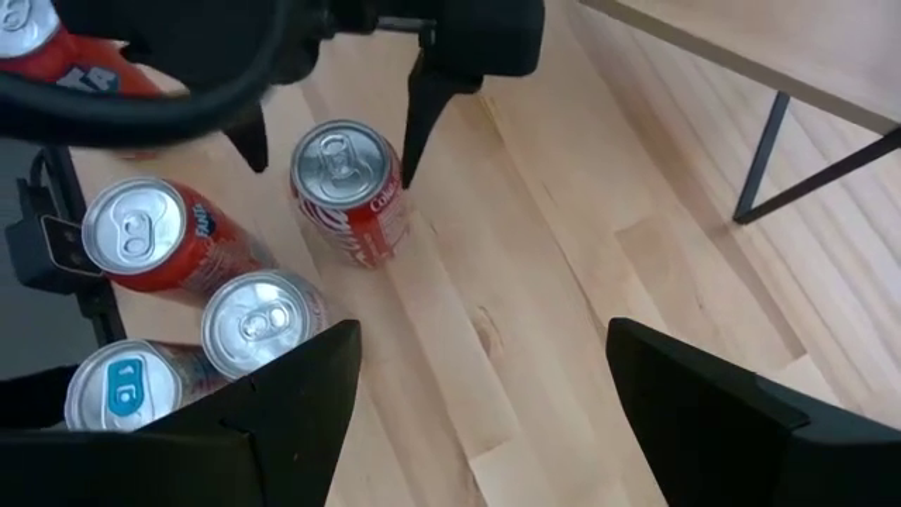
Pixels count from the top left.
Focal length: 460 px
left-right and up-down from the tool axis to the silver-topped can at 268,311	Left by 10.2 centimetres, down by 5.2 centimetres.
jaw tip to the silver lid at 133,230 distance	22.5 centimetres.
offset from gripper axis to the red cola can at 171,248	Left by 15.7 centimetres, down by 2.5 centimetres.
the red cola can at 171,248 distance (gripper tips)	20.5 centimetres.
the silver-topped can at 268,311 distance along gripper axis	11.1 centimetres.
